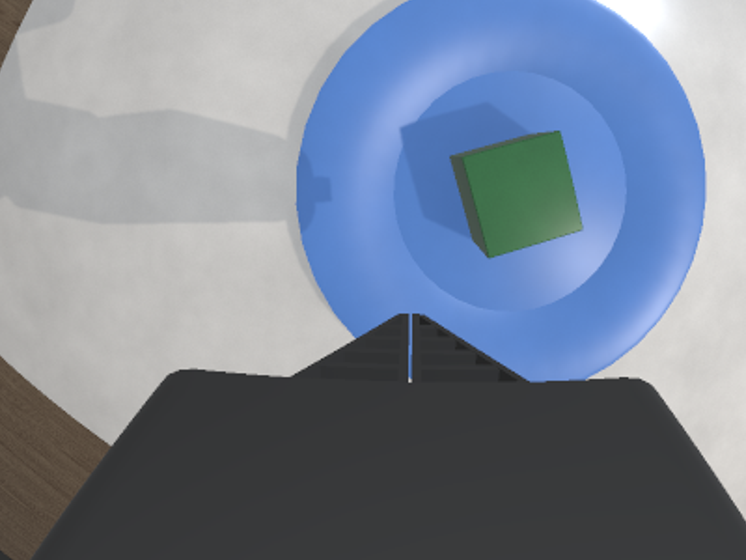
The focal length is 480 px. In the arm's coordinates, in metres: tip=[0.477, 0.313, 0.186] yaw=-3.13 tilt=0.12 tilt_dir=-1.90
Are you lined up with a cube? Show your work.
Cube: at (517, 193)
Spot straight below the gripper: (403, 258)
Error right in the image ≈ 0.045 m
Error up in the image ≈ 0.037 m
Image right, in the arm's axes = (cos(yaw), sin(yaw)) = (cos(-3.13), sin(-3.13)) = (-1.000, -0.012)
Image up, in the arm's axes = (-sin(yaw), cos(yaw)) = (0.012, -1.000)
Move = error right * image right + error up * image up = 0.045 * (-1.000, -0.012) + 0.037 * (0.012, -1.000) = (-0.045, -0.038) m
Goal = tip + move = (0.477, 0.313) + (-0.045, -0.038) = (0.432, 0.275) m
Length of the move = sqrt((-0.045)^2 + (-0.038)^2) = 0.059 m
Lined up (within 0.02 m)? 0.059 >= 0.02, so no
